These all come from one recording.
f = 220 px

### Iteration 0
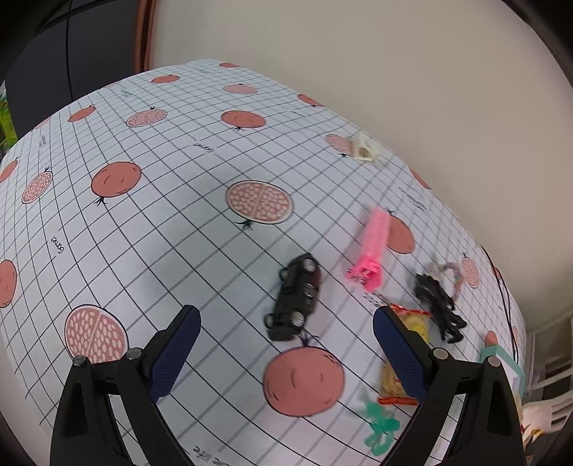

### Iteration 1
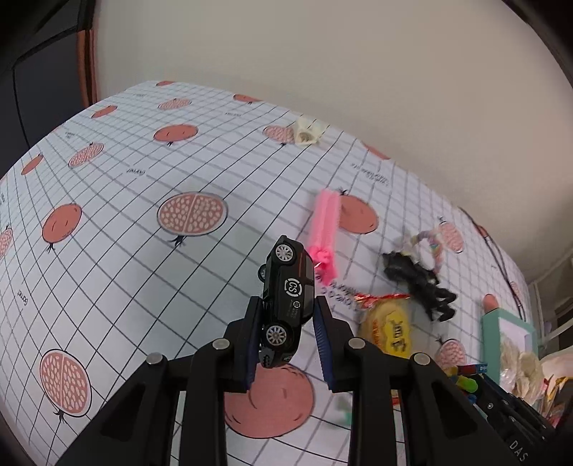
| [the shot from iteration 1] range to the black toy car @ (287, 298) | 10.8 centimeters. |
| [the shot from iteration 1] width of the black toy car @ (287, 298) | 2.7 centimeters. |
